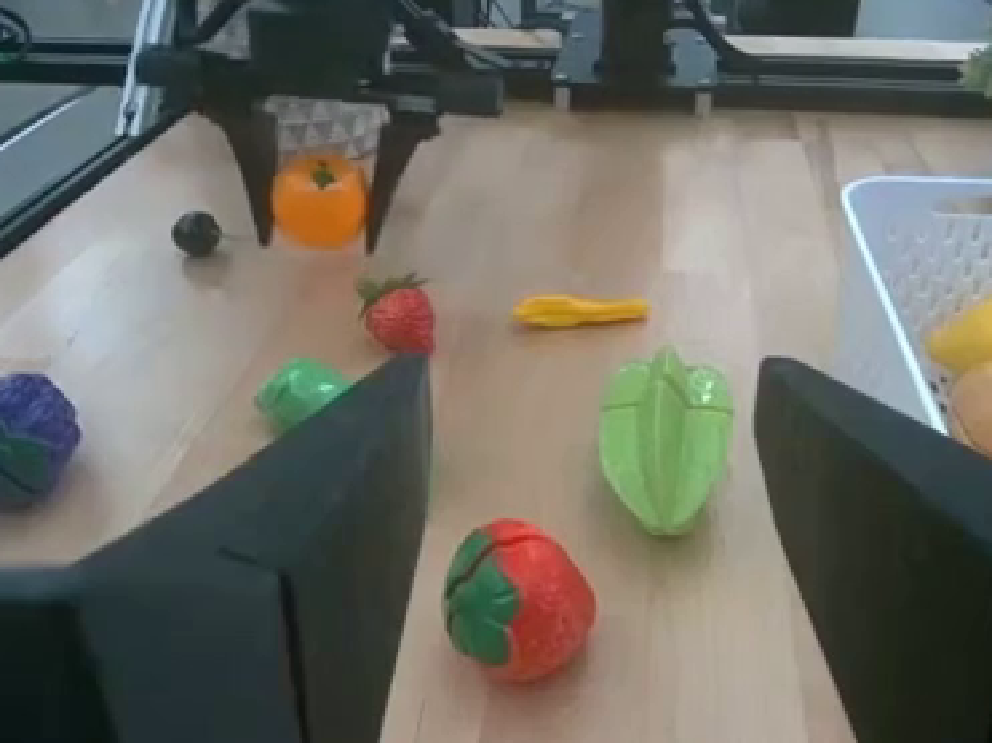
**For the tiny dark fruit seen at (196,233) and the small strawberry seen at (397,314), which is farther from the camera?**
the tiny dark fruit

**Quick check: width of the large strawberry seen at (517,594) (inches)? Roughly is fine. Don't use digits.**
two inches

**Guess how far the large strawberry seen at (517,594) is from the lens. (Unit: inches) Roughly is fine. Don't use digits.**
ten inches

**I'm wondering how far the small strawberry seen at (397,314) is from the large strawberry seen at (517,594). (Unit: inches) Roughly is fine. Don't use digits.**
seven inches

